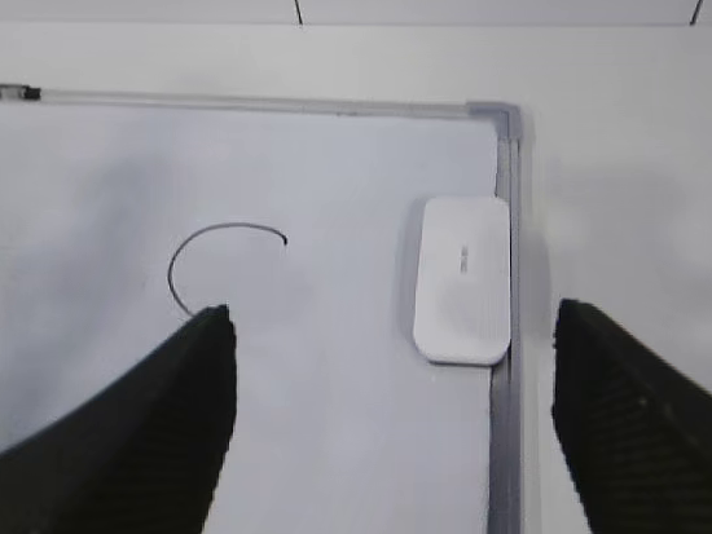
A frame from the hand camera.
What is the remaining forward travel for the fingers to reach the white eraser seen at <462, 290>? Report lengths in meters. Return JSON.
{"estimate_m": 0.271}
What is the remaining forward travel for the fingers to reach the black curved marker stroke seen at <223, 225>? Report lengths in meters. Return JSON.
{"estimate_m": 0.357}
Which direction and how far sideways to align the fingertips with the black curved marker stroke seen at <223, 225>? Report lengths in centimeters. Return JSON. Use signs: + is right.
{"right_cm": -12.7}
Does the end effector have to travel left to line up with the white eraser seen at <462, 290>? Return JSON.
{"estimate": false}
